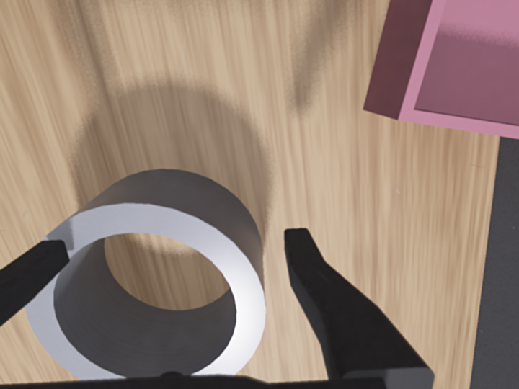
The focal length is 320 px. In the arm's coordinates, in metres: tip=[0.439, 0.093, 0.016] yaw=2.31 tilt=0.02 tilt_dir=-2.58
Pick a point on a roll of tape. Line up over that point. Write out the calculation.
Roll of tape: pixel (135, 328)
Where the gripper would land: (198, 197)
Offset right in the image ~ -0.038 m
Offset up in the image ~ -0.065 m
Image right, in the arm's axes = (cos(yaw), sin(yaw)) = (cos(2.31), sin(2.31)) = (-0.674, 0.739)
Image up, in the arm's axes = (-sin(yaw), cos(yaw)) = (-0.739, -0.674)
Move = offset right * image right + offset up * image up = -0.038 * (-0.674, 0.739) + (-0.065) * (-0.739, -0.674) = (0.074, 0.016) m
New position = tip + move = (0.439, 0.093) + (0.074, 0.016) = (0.513, 0.109) m
Length of the move = sqrt(0.074**2 + 0.016**2) = 0.076 m
Lined up already (within 0.02 m)? 0.076 >= 0.02, so no
